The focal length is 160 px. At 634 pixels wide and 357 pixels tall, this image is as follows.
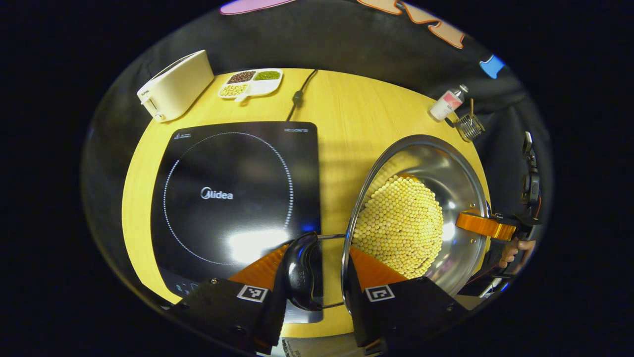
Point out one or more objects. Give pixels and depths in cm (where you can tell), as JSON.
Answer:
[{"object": "steel pot", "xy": [460, 178]}, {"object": "white appliance", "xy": [176, 85]}, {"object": "wooden table", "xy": [366, 109], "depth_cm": 32.7}, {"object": "black induction cooktop", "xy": [233, 193], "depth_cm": 17.0}]

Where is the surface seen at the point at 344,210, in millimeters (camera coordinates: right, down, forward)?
(42, 51, 238)

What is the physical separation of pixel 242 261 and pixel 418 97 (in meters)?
0.672

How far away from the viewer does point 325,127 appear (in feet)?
0.946

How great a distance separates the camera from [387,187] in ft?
0.626

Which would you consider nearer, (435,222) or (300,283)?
(300,283)

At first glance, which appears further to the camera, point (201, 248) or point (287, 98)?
point (287, 98)

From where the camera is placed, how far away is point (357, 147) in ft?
0.930

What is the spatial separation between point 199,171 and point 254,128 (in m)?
0.105

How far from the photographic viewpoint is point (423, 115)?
0.363m

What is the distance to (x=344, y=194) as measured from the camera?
24.7cm

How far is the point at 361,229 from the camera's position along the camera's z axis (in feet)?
0.546

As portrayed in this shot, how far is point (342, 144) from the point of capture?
280 millimetres

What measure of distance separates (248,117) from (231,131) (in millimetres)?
98

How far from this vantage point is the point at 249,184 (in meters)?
0.177

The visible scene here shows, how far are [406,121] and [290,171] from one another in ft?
1.125

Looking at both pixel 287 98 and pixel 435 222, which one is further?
pixel 287 98

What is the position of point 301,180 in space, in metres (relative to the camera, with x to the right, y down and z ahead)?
(-0.019, -0.002, 0.191)
